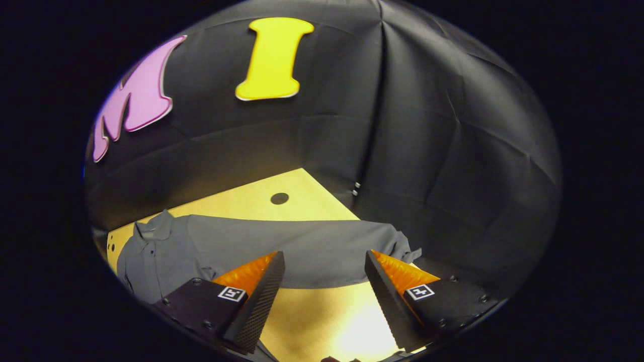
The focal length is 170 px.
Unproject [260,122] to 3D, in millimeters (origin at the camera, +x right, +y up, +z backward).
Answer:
(-168, 195, -387)

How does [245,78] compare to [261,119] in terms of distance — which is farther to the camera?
[261,119]

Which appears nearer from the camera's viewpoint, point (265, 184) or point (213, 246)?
point (213, 246)

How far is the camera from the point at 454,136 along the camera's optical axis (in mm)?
420

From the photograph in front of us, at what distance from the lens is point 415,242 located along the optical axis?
642 mm

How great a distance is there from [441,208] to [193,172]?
88.2cm

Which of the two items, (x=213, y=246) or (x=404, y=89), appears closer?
(x=213, y=246)

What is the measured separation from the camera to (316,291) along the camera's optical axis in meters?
0.199

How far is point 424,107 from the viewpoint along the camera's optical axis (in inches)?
17.42

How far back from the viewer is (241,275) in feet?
0.289

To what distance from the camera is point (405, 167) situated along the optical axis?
0.584 meters

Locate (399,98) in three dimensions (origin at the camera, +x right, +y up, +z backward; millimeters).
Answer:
(289, 375, -479)

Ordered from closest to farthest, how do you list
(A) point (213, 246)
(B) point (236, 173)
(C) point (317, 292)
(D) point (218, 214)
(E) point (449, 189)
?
(C) point (317, 292) → (A) point (213, 246) → (D) point (218, 214) → (B) point (236, 173) → (E) point (449, 189)

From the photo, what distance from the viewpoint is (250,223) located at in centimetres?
32.6

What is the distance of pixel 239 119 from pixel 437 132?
0.651m

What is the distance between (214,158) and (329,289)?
1.426 ft

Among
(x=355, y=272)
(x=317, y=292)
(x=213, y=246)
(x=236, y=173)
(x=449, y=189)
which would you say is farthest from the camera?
(x=449, y=189)

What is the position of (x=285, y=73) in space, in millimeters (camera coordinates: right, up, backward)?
(-100, 342, -328)

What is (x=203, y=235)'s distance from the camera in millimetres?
280

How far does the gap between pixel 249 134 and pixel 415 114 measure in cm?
56.7

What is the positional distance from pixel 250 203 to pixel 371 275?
363 millimetres

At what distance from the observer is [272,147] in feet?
1.504

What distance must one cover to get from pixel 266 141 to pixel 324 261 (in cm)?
38.4
